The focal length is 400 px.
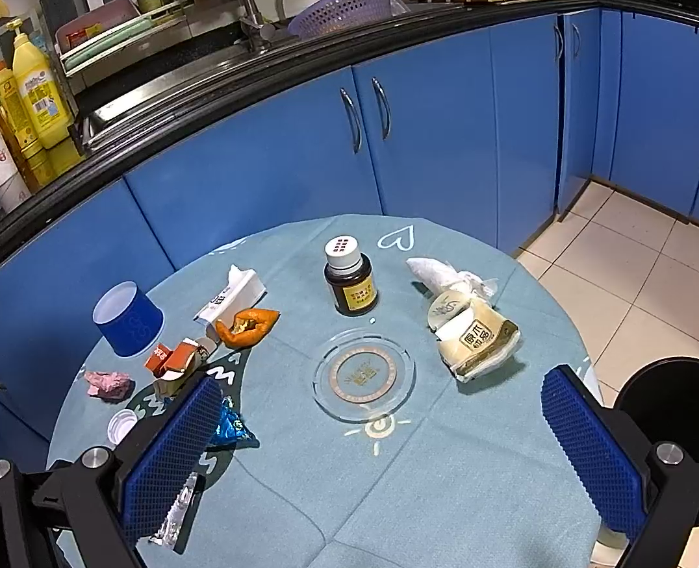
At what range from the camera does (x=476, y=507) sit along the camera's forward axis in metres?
0.23

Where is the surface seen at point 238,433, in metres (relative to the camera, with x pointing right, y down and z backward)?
(-0.089, 0.118, -0.292)

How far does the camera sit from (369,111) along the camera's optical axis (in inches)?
24.05

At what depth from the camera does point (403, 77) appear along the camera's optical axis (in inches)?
24.35

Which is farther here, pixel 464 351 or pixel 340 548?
pixel 464 351

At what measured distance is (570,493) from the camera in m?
0.21

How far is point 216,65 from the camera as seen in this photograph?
0.83 metres

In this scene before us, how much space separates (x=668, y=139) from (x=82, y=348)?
170.0 centimetres

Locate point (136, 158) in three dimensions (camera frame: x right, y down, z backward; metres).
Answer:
(-0.270, -0.151, -0.431)

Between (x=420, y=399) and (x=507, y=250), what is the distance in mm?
975

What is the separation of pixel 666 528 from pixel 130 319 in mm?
464

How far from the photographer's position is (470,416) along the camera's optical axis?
0.917 feet

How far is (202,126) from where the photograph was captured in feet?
1.53

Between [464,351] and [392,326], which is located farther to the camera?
[392,326]

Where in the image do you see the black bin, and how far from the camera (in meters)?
(685,423), 0.413 meters

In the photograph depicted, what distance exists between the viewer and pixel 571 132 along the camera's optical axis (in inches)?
42.97

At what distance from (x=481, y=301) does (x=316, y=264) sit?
205 mm

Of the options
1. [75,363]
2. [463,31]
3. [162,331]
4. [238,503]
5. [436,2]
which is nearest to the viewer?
[238,503]
